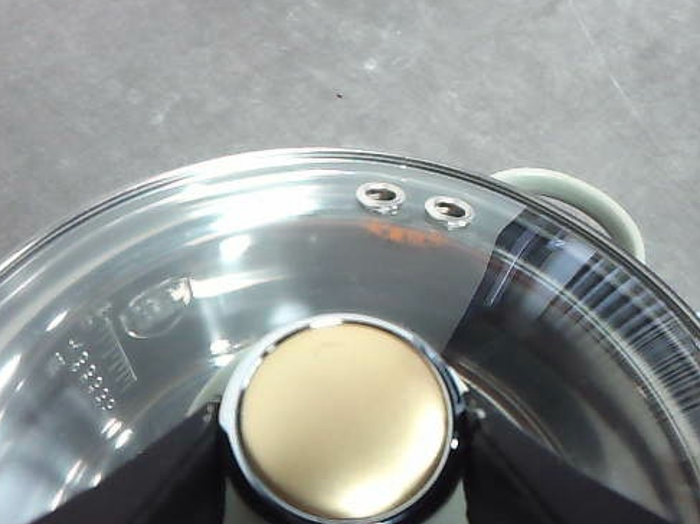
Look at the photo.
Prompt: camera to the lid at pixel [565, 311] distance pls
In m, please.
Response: The camera is 0.212 m from the lid at pixel [565, 311].

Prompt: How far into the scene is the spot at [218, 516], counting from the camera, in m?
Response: Looks like 0.119 m.

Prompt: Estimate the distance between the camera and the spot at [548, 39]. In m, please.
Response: About 0.499 m.

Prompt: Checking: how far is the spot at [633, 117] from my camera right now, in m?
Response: It's 0.453 m away.

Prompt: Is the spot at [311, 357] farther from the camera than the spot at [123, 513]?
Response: Yes

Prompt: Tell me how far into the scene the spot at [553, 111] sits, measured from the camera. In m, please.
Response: It's about 0.454 m away.

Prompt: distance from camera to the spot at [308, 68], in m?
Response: About 0.470 m from the camera.

